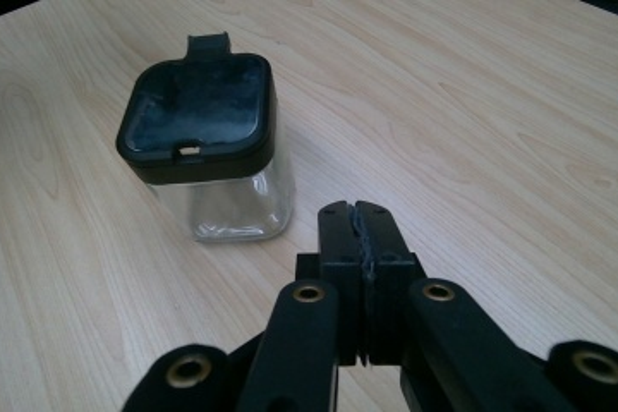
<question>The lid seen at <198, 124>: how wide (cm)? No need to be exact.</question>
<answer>Around 7 cm across.</answer>
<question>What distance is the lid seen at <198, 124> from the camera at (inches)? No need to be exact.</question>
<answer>That's 7 in.</answer>
